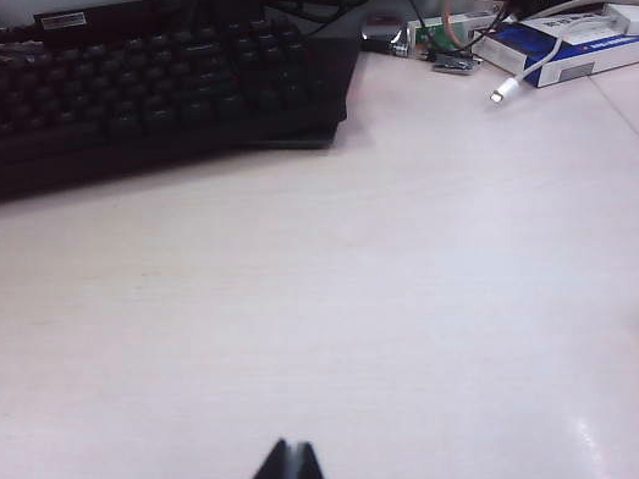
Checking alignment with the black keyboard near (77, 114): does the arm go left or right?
Left
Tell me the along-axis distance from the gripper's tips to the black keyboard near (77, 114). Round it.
12 in
